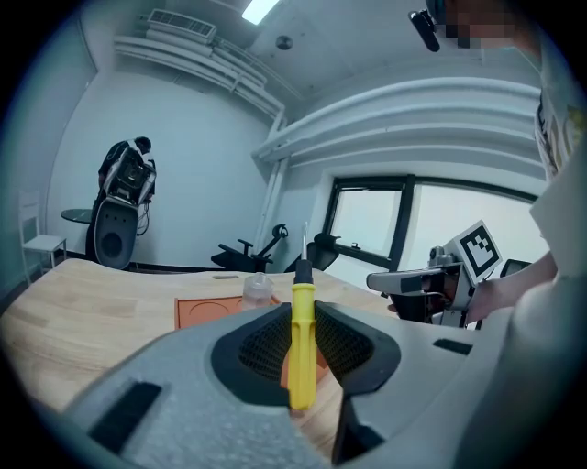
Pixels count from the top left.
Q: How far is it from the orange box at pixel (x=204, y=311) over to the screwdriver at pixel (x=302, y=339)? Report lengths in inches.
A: roughly 10.1 inches
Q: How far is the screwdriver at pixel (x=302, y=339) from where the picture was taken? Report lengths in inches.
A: roughly 3.4 inches
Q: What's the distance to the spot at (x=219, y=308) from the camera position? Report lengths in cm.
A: roughly 26.2 centimetres
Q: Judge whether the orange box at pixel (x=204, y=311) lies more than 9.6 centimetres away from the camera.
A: yep
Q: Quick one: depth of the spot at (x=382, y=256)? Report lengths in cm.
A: roughly 126.3 centimetres
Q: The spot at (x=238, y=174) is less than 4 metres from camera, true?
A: yep
